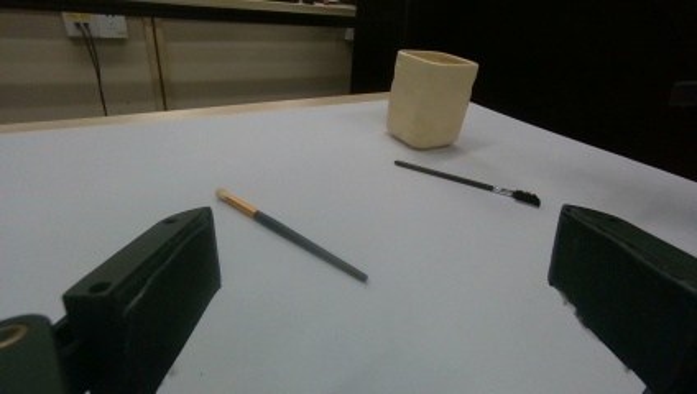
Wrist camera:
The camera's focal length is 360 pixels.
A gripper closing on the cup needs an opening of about 9.8 cm.
